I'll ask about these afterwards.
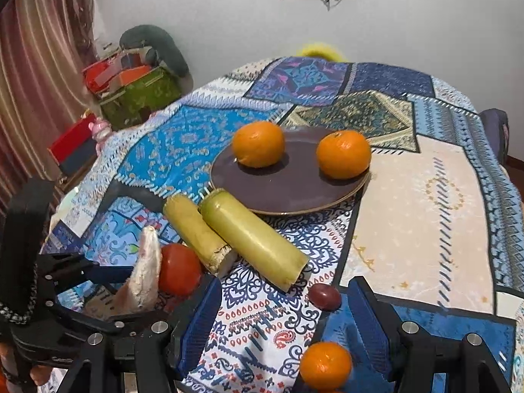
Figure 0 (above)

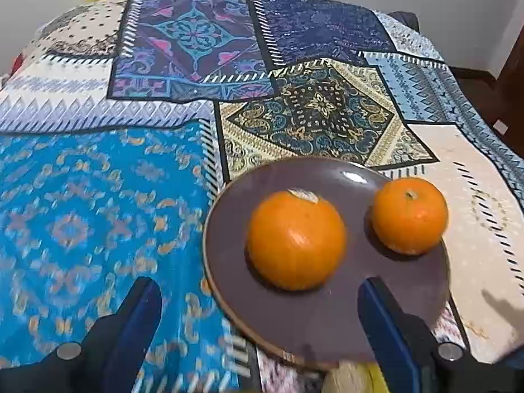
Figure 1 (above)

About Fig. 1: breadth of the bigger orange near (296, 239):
6.7cm
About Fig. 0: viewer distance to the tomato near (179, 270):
19.2cm
